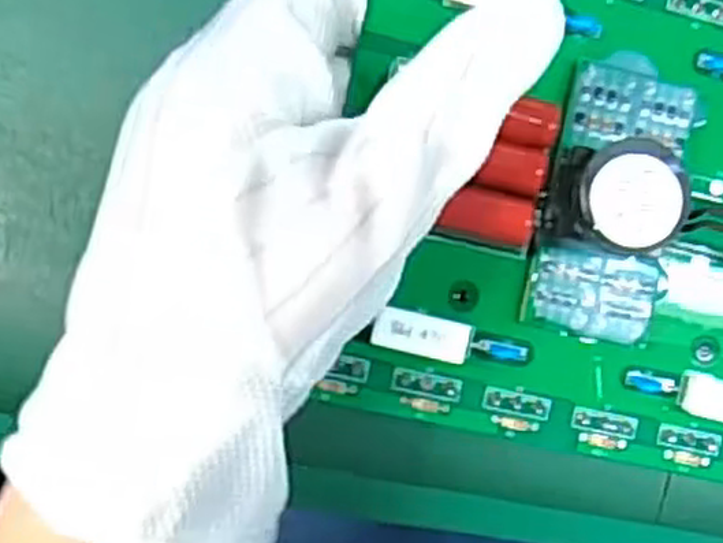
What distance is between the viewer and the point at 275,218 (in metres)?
0.198

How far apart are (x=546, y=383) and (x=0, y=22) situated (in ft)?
0.560

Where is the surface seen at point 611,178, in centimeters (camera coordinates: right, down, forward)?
(5.5, -2.1, 20.5)

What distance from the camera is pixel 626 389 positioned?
0.768 ft

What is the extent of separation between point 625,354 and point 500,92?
0.076 meters

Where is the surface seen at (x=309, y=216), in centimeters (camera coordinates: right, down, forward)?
(-0.9, -1.1, 19.8)

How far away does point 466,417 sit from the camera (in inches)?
9.35

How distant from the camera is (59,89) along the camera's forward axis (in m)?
0.282

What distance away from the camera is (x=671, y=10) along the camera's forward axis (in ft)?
0.770

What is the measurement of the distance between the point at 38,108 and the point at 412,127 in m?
0.124

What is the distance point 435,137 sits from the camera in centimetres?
20.0

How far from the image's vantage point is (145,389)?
0.206 metres

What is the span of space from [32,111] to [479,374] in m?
0.138

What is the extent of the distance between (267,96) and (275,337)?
0.050 meters

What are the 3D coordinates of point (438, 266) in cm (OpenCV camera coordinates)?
(1.9, -0.1, 23.9)

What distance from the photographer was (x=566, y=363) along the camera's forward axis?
0.235 metres

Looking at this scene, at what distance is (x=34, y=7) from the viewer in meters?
0.282
